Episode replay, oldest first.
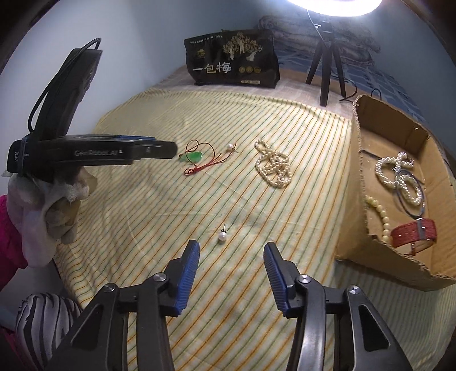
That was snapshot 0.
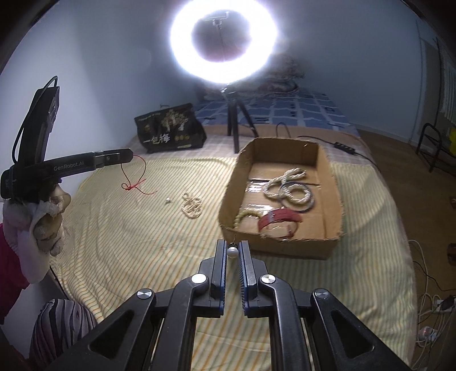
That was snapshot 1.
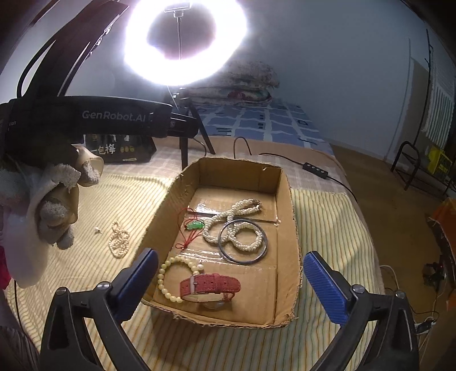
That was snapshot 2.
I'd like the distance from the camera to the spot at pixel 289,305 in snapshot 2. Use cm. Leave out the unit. 14.1
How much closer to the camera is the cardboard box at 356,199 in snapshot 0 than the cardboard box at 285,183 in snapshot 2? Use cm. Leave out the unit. 16.9
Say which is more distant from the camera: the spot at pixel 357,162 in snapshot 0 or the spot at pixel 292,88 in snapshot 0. spot at pixel 292,88 in snapshot 0
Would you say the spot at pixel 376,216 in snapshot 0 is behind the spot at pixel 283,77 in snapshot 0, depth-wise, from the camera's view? Nope
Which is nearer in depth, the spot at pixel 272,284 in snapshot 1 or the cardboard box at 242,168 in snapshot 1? spot at pixel 272,284 in snapshot 1
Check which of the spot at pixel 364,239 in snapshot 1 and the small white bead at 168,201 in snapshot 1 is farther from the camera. small white bead at 168,201 in snapshot 1
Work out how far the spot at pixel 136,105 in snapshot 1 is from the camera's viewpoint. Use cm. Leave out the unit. 69.7
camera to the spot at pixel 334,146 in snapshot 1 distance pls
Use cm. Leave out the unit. 45.2
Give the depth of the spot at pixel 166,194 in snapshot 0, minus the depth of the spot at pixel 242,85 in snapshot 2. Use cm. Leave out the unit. -71.5
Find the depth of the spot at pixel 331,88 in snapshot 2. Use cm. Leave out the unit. 114.6
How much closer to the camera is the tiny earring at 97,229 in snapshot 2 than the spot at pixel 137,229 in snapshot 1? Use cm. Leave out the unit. 6.8
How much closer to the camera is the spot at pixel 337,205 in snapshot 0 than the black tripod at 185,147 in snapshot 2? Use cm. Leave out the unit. 24.1
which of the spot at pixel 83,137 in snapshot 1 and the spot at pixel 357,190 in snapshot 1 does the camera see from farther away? spot at pixel 83,137 in snapshot 1
